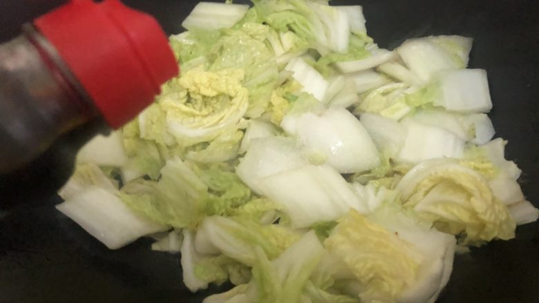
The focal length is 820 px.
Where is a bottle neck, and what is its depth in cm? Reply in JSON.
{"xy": [65, 83], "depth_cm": 23.8}
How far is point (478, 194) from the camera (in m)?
0.310
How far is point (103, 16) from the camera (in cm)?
23.6
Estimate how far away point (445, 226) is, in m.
0.325
